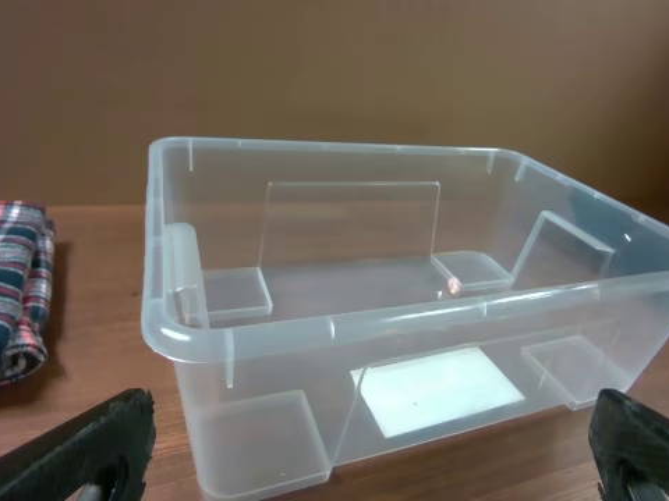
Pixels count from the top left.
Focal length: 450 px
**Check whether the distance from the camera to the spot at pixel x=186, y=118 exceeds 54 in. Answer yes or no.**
no

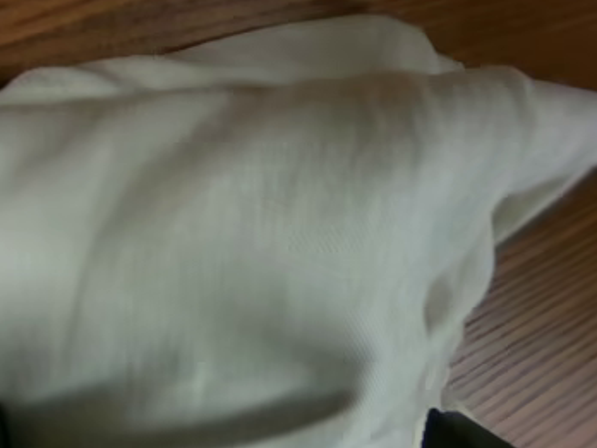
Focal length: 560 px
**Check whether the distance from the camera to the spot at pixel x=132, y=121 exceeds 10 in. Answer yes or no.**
no

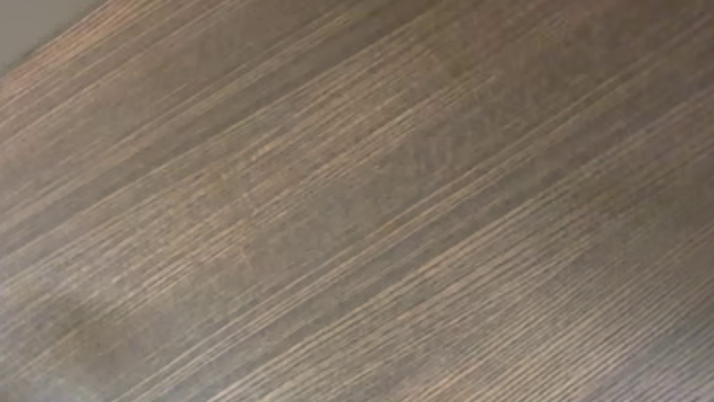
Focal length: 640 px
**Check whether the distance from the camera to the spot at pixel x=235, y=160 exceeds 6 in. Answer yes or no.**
yes

